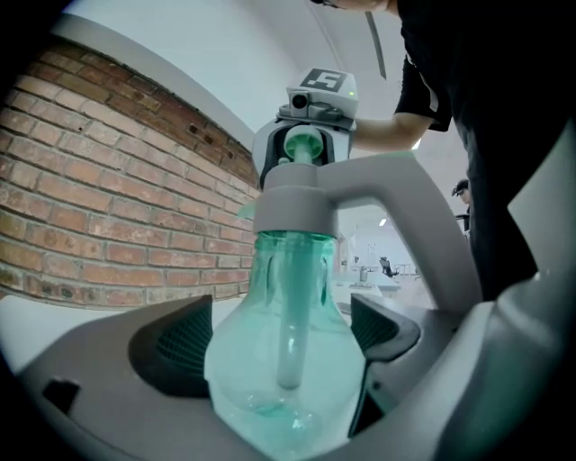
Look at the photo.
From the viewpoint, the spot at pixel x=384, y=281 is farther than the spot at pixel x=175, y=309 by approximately one hundred centimetres.
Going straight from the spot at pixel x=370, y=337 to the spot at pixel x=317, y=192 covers eleven centimetres.
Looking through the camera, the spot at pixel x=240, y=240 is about sixty centimetres away.
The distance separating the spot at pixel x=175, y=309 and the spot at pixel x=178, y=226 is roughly forty-one centimetres.
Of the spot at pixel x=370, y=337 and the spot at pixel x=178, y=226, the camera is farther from the spot at pixel x=178, y=226.
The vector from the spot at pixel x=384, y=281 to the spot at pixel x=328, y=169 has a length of one hundred forty-one centimetres.
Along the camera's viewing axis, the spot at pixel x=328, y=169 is eight centimetres out.
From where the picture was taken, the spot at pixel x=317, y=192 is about eight centimetres away.
